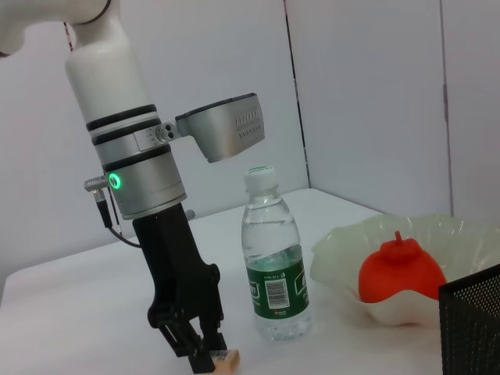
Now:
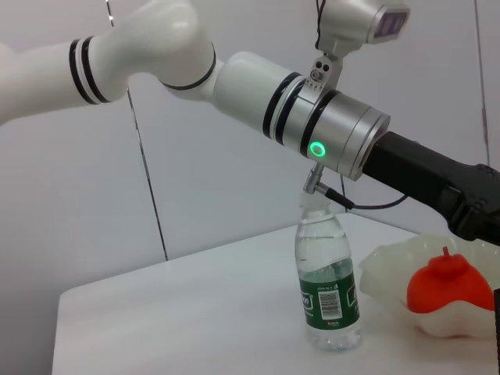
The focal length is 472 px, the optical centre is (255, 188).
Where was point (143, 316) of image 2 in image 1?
[89, 301]
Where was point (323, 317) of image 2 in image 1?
[270, 306]
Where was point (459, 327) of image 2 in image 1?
[409, 316]
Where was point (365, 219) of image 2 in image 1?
[327, 196]
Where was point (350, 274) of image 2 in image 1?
[299, 261]
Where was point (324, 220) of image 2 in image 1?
[272, 205]
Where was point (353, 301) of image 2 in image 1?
[302, 289]
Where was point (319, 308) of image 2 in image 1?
[265, 298]
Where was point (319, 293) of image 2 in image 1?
[266, 282]
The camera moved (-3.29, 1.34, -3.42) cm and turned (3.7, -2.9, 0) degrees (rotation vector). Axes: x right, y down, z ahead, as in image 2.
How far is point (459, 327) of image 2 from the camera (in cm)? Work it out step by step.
In image 1: (409, 316)
Lens distortion: small
Corrected for the turn = (409, 316) rotated by (-3.7, 2.9, 0) degrees = (439, 352)
Shift in y = 352 - 327 = 25 px
Pixels from centre = 352 - 188 = 164 px
Depth = (focal length · move down - pixels from centre · move ahead) / shift = (472 · 1.34 - 164 · (-3.42)) / 25 = (632.48 - (-560.88)) / 25 = 1193.36 / 25 = 47.7 cm
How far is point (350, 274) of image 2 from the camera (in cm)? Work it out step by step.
In image 1: (299, 261)
Lens distortion: small
Corrected for the turn = (299, 261) rotated by (-3.7, 2.9, 0) degrees = (324, 293)
Shift in x = 324 - 350 = -26 px
Pixels from centre = 324 - 255 = 69 px
Depth = (focal length · move right - pixels from centre · move ahead) / shift = (472 · (-3.29) - 69 · (-3.42)) / (-26) = (-1552.88 - (-235.98)) / (-26) = -1316.9 / (-26) = 50.7 cm
